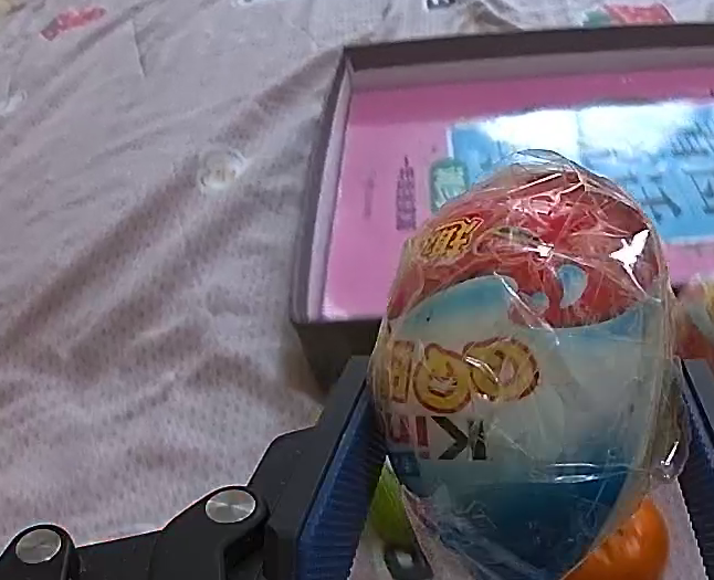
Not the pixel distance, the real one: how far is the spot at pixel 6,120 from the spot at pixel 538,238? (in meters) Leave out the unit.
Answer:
0.472
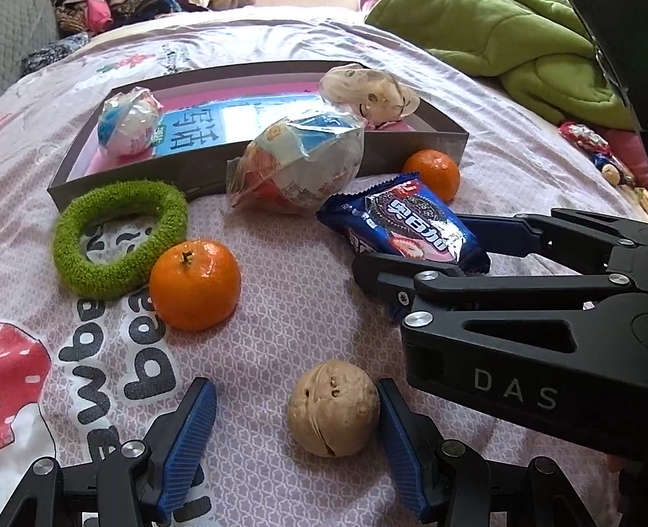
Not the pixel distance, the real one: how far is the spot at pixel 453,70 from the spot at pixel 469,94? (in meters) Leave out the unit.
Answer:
0.077
